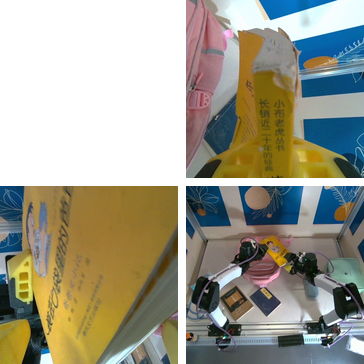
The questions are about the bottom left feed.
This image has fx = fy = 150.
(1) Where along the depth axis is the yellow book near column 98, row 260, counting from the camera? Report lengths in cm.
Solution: 5.9 cm from the camera.
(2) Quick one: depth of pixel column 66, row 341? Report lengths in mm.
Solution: 96 mm or so.
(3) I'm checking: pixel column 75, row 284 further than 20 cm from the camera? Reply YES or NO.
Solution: NO
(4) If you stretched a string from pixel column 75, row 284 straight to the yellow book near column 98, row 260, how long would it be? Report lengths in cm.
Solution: They're about 2.4 cm apart.
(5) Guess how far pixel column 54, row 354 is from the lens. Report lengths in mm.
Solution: It's 122 mm away.
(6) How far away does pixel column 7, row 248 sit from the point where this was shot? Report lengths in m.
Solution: Roughly 0.738 m.
